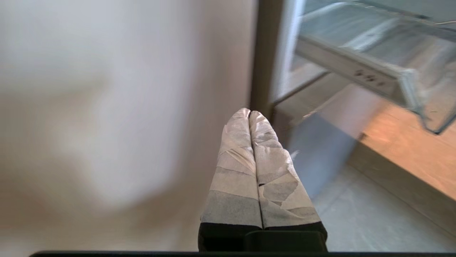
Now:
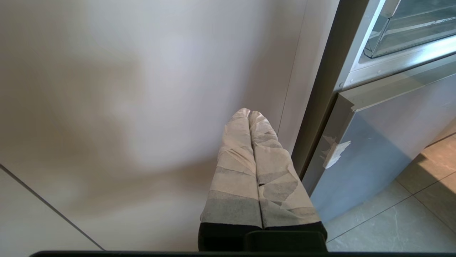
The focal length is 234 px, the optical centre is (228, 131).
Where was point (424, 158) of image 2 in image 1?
[364, 135]
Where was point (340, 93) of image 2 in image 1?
[276, 107]
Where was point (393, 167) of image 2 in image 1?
[341, 155]
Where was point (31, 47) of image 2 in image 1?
out of view
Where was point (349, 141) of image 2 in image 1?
[297, 150]
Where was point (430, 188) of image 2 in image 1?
[373, 163]
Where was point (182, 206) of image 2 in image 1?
out of view
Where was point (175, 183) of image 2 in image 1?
[111, 247]
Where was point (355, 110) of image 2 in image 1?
[294, 125]
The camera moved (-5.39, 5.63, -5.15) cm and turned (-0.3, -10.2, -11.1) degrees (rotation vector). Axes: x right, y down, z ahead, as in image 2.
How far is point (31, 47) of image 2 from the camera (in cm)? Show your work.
Same point in image 1: out of view, so can't triangulate
Depth by eye ≈ 23.5 cm
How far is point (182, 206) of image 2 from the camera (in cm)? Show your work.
Same point in image 1: out of view, so can't triangulate
Depth by eye ≈ 59.3 cm
